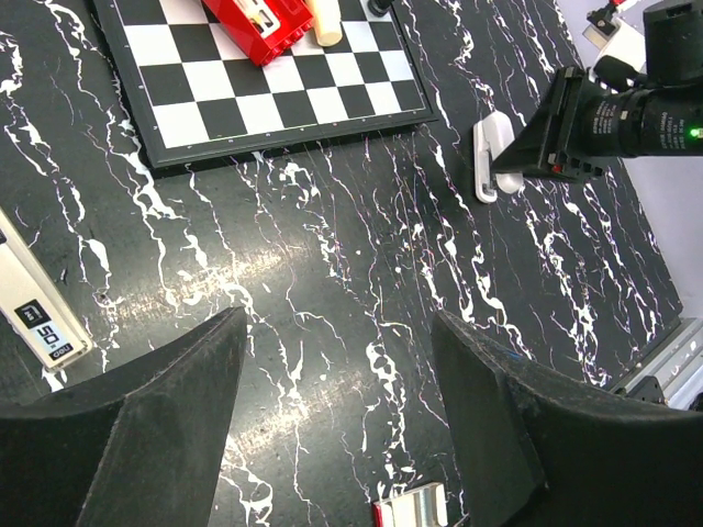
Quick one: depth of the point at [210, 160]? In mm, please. 379mm
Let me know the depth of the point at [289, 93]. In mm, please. 404mm
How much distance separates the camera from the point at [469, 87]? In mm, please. 557mm
